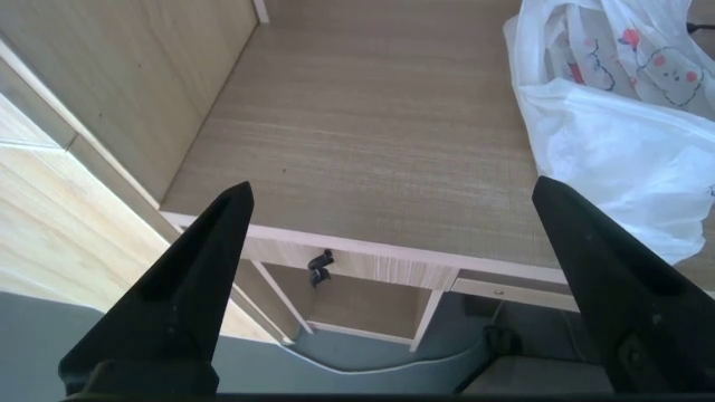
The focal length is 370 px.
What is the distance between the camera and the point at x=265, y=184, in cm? ~39.4 centimeters
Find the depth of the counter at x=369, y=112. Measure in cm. ~44.7 centimeters
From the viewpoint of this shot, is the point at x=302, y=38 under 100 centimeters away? yes
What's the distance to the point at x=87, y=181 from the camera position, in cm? ~32.3 centimeters
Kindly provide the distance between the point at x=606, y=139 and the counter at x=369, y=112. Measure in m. ~0.248 meters
